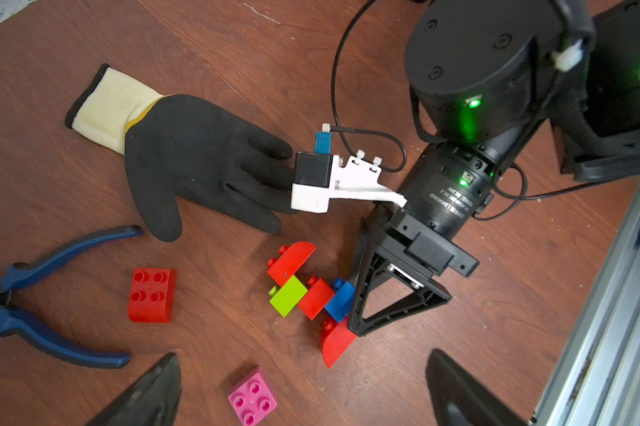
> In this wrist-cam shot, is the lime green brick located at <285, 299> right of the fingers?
no
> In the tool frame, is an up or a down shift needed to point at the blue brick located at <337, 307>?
down
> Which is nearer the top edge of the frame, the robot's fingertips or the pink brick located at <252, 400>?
the robot's fingertips
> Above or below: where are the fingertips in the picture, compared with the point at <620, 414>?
above
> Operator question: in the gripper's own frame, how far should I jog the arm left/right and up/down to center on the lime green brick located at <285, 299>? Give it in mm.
19 mm left, 80 mm down
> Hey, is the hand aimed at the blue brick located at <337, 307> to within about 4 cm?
no
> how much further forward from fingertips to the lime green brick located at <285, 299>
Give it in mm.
110 mm
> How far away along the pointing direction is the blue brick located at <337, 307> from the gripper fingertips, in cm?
11.0 cm
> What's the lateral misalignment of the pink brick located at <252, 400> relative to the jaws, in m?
0.047 m left
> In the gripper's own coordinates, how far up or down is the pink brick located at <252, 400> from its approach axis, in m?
0.149 m down
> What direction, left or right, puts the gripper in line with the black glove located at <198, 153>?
left
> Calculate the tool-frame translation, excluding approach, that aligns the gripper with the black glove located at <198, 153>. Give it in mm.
110 mm left, 25 mm up
